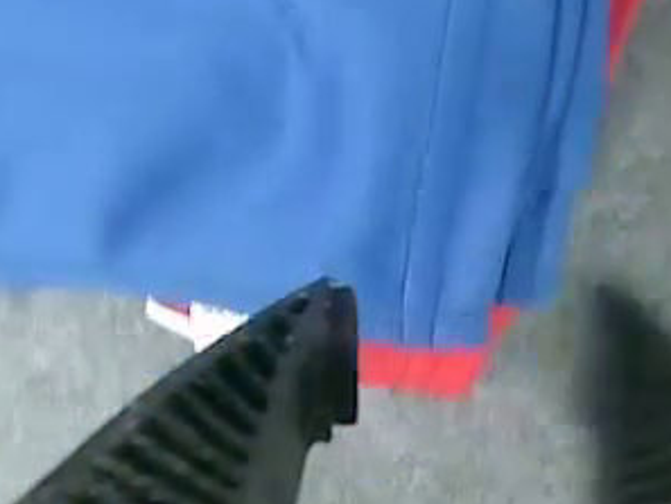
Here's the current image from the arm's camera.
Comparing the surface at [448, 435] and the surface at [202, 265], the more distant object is the surface at [448, 435].
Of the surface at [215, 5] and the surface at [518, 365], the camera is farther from the surface at [518, 365].
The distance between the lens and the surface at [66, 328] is 11.5 inches.
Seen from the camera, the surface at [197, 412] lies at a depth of 4.2 inches.
